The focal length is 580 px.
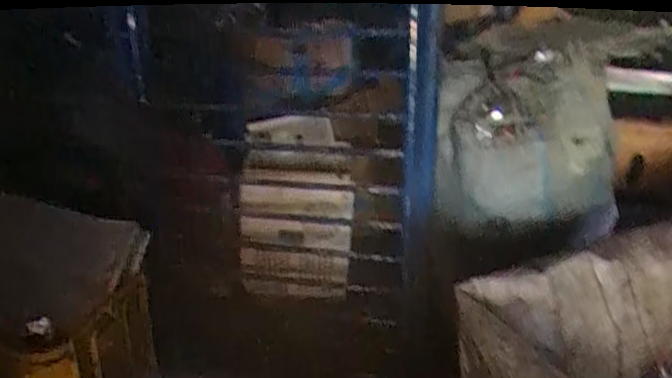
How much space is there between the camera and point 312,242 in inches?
52.52

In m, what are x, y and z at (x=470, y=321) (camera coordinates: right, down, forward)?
(0.179, 0.176, 0.766)

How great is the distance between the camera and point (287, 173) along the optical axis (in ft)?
4.19

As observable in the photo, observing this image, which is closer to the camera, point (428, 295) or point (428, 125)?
point (428, 125)

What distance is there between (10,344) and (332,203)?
0.70m

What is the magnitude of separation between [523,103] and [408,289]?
44.0 cm

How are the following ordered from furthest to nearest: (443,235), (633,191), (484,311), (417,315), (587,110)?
(633,191) → (417,315) → (443,235) → (587,110) → (484,311)

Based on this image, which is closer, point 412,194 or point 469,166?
point 469,166

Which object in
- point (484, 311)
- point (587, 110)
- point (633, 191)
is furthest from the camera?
point (633, 191)

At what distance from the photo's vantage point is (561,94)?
3.227 ft

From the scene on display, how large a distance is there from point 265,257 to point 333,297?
18.6cm

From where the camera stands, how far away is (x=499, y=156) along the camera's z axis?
1.02 meters

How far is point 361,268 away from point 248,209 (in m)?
0.28

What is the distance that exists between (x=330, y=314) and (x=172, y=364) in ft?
1.24

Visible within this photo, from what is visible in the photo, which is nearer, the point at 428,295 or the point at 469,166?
the point at 469,166

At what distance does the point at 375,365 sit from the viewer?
1296mm

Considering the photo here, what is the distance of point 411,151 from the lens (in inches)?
42.58

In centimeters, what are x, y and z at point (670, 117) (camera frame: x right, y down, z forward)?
(82.9, -17.7, 142.8)

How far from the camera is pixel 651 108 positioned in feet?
4.69

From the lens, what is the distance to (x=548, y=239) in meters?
1.10

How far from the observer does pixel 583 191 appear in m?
1.04

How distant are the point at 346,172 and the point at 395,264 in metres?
0.23

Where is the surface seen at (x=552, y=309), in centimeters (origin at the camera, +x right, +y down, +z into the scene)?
(29.6, 16.5, 78.7)
